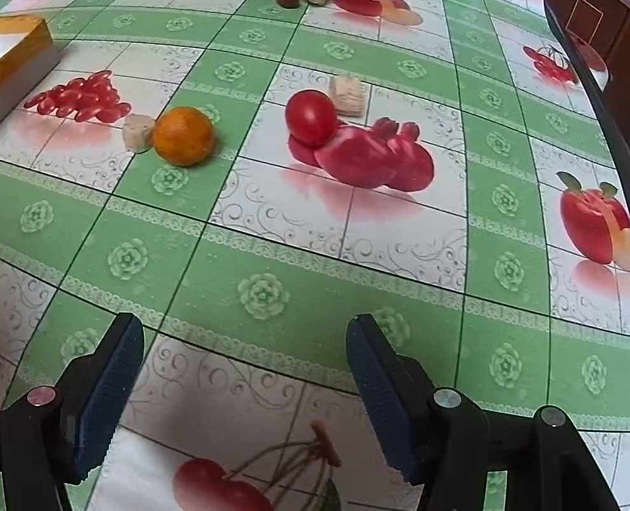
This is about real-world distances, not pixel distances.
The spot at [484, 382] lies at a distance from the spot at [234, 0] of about 347 mm.
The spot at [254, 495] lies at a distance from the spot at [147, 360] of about 72 mm.
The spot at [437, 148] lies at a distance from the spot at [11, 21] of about 344 mm.
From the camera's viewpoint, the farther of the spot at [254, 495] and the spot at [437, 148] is the spot at [437, 148].
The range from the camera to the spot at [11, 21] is 201 mm.
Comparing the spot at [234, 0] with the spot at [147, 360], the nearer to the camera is the spot at [147, 360].
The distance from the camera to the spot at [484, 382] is 164 mm.
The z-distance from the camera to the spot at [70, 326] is 150 mm.
